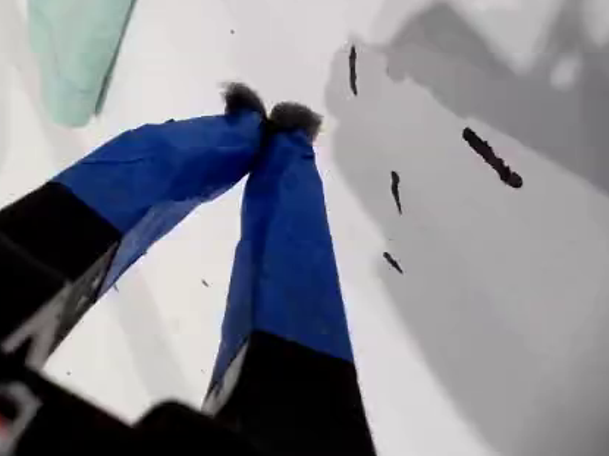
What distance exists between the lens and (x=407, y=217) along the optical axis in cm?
14.4

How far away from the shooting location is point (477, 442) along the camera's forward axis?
146 millimetres

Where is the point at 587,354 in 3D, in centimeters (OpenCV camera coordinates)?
(4.5, 2.0, 12.1)

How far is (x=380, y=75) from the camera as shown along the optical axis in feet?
0.457

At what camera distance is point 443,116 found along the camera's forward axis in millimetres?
131

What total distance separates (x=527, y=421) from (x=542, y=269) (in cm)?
3.0

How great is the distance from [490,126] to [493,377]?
48 millimetres

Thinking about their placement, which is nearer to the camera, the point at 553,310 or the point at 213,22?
the point at 553,310

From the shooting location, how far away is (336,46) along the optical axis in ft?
0.480

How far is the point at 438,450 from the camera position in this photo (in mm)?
156

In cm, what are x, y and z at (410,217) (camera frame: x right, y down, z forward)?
(2.1, -0.2, 14.4)

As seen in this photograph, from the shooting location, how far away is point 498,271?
0.131 m

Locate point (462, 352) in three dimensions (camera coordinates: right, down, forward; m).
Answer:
(0.030, 0.024, 0.143)

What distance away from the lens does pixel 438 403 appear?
152mm

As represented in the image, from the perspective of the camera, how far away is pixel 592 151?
111 millimetres

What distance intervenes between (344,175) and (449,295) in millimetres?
34

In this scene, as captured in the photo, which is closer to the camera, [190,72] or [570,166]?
[570,166]

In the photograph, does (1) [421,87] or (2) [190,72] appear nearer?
(1) [421,87]

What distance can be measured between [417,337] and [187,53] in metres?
0.097

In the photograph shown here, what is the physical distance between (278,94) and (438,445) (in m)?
0.084
